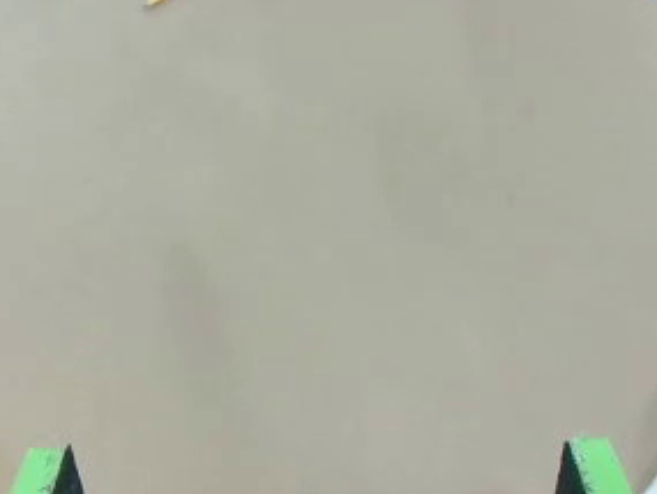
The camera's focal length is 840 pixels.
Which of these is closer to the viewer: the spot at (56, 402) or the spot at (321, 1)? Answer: The spot at (56, 402).
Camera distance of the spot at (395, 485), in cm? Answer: Roughly 48.4 cm.
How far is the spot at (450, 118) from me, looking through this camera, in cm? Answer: Roughly 56.4 cm.
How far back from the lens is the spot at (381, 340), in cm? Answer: Roughly 51.6 cm.
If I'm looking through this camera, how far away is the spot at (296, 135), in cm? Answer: Roughly 57.0 cm.
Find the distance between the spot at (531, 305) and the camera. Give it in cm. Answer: Roughly 51.4 cm.
